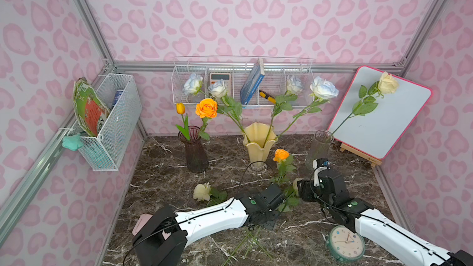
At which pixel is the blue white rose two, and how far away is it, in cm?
(294, 85), 83.8 cm
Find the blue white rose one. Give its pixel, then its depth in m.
(193, 85), 0.805 m
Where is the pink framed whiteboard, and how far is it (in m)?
(384, 133), 0.967 m
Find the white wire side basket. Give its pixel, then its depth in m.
(105, 152), 0.745 m
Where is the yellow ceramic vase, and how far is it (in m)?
(258, 137), 0.997 m
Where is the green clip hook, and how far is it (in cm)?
(73, 143), 63.5 cm
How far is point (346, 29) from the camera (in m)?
0.881
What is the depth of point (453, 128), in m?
0.781
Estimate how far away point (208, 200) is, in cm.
95.3
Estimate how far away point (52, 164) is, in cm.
64.2
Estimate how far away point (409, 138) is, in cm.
98.2
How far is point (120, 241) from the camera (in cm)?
88.1
